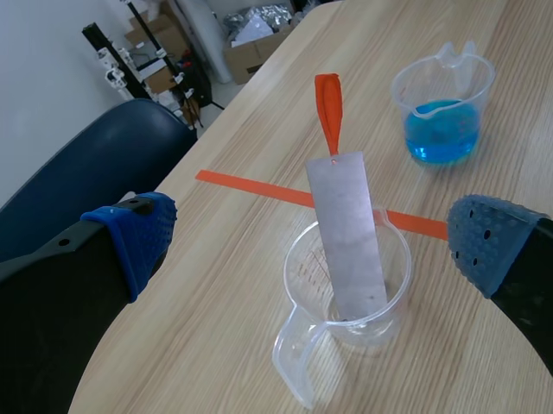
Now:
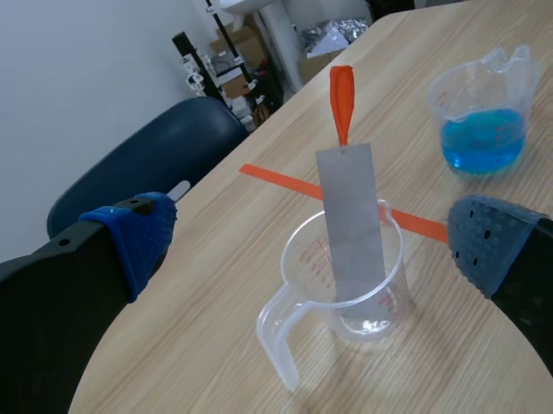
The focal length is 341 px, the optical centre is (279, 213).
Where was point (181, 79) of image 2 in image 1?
[99, 76]
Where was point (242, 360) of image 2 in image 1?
[246, 384]
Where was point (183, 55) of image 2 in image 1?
[98, 49]
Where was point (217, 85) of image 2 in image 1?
[139, 80]
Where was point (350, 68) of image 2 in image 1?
[336, 76]
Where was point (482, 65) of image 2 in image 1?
[437, 61]
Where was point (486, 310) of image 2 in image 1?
[476, 297]
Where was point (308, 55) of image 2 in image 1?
[232, 44]
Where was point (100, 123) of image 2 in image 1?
[10, 133]
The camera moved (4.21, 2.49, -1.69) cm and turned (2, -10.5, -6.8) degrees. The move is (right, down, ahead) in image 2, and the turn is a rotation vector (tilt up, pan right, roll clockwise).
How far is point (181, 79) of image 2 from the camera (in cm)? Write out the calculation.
Match in image 1: (99, 76)
Lens distortion: small
Corrected for the turn = (99, 76) rotated by (-2, 10.5, 6.8) degrees = (189, 83)
Shift in x = 189 - 181 = 8 px, too small to triangulate
Depth: about 182.8 cm
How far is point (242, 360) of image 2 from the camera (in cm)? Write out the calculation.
Match in image 1: (246, 384)
Lens distortion: small
Corrected for the turn = (246, 384) rotated by (-2, 10.5, 6.8) degrees = (287, 397)
Shift in x = 287 - 242 = 45 px
Pixels from centre = 287 - 279 = 8 px
Depth = (focal length * move right - pixels from centre * move ahead) / shift = (341 * 4.21 - 8 * (-1.69)) / 45 = (1435.61 - (-13.52)) / 45 = 1449.13 / 45 = 32.2 cm
